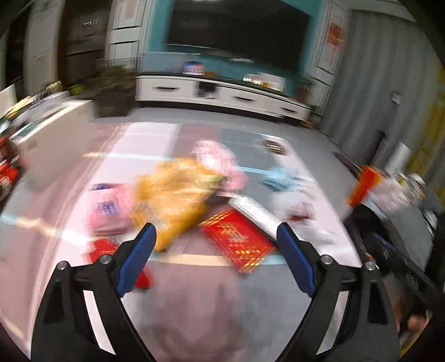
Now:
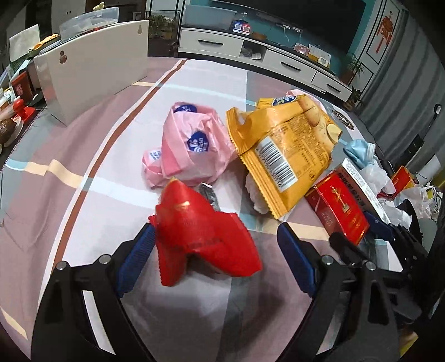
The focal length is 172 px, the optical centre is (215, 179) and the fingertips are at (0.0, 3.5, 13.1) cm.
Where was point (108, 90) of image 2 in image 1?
[66, 163]
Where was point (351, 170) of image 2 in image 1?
[244, 205]
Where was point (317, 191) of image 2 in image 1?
[205, 229]
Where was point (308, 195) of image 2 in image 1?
[201, 232]
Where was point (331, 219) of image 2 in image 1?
[222, 249]
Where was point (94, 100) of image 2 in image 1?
[58, 171]
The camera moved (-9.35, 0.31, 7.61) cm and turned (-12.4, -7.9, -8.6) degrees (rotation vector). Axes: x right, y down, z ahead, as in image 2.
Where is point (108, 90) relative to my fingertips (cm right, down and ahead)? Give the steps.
Match in image 1: (66, 163)
Lens distortion: too large to triangulate
Depth by eye ≈ 19.8 cm
Right of the camera ≈ -16.5 cm
Down from the camera ≈ -13.6 cm
Offset = (right, down, depth) - fingertips = (-16.5, -13.6, 19.8) - (0.0, 3.5, 13.1) = (-16.5, -17.1, 6.7) cm
Is that point where the fingertips would close? no
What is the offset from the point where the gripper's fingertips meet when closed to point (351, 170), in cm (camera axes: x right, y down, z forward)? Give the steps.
Match in image 1: (244, 205)
Lens distortion: too large to triangulate
Depth by eye ≈ 16.2 cm
Right of the camera ≈ 16.7 cm
Down from the camera ≈ -1.0 cm
Offset = (right, down, depth) - fingertips = (16.7, -1.0, 16.2) - (0.0, 3.5, 13.1) = (16.7, -4.5, 3.1) cm
Is that point where the fingertips would close? no
